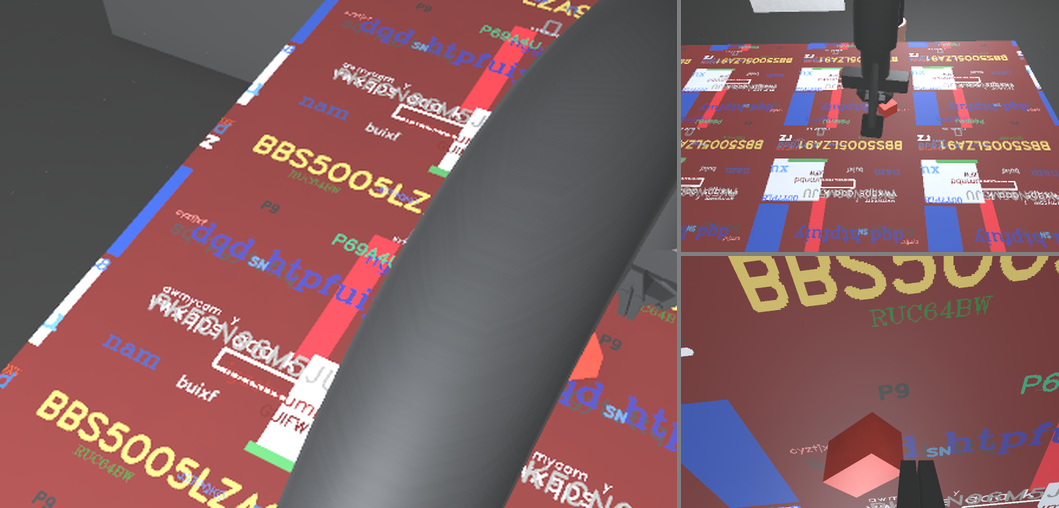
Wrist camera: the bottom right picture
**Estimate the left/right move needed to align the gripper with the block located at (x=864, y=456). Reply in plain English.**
Measured left/right from the fingertips, the block located at (x=864, y=456) sits 2.2 cm left.

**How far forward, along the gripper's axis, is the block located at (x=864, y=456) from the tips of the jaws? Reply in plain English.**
Along the gripper's pointing direction, the block located at (x=864, y=456) lies ahead of the fingertips by 2.3 cm.

